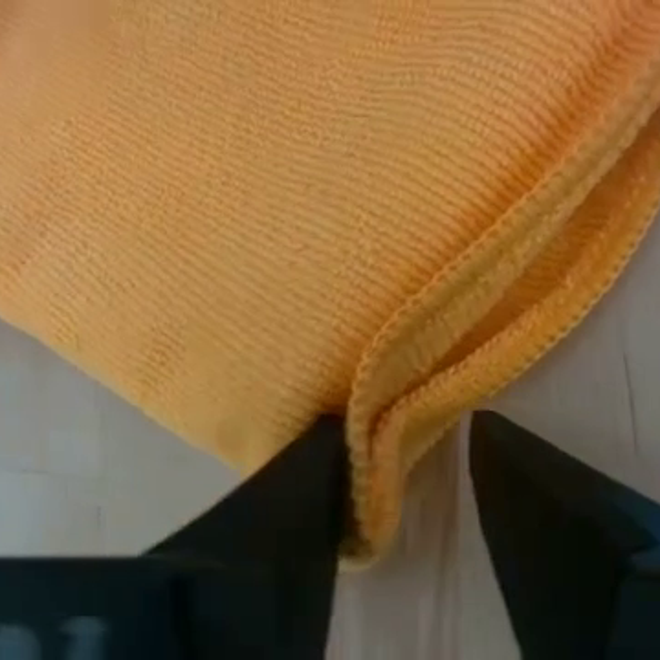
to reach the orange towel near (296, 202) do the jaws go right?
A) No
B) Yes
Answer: A)
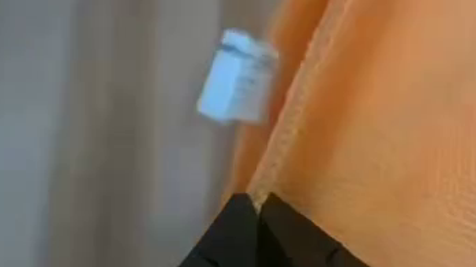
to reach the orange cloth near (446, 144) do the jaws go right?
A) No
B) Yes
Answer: B)
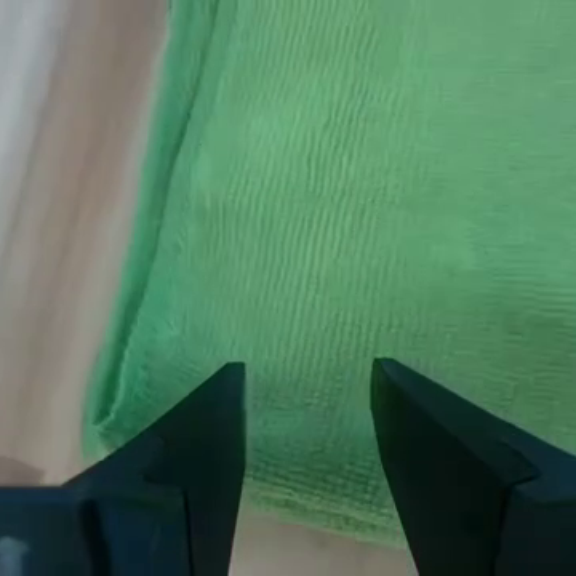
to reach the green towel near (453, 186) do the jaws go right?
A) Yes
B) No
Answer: A)
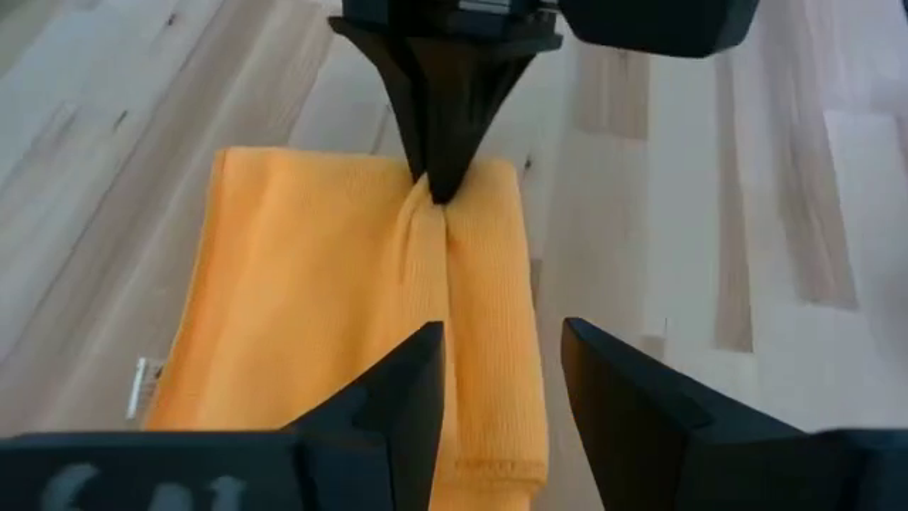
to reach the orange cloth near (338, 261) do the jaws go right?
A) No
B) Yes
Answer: A)
